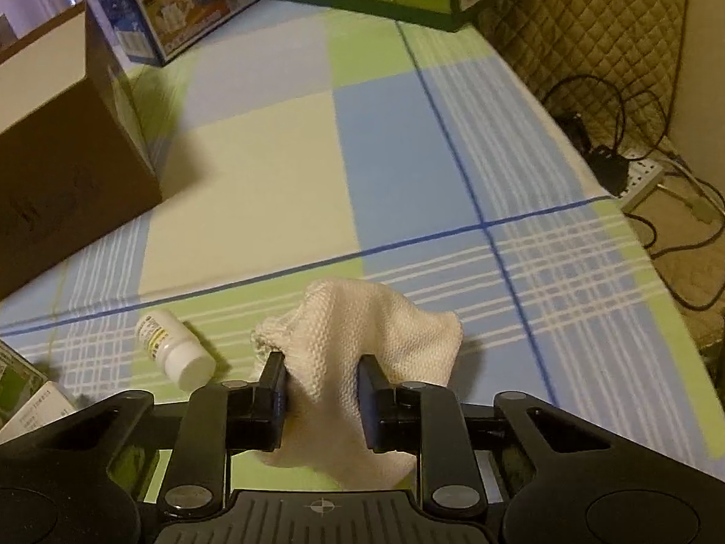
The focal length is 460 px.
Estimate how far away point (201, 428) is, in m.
0.077
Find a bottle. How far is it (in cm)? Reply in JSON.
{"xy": [168, 341], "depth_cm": 22.9}
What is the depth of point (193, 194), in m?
0.330
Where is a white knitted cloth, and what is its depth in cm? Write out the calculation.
Pixel: (344, 319)
Edge pixels: (314, 468), (374, 283)
Size in pixels = sqrt((374 - 314)^2 + (468 - 283)^2) = 194 px
Physical size ≈ 6.4 cm
Distance = focal length * physical size / size in pixels = 460 * 6.4 / 194 = 15.2 cm
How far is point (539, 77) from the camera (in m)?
0.592
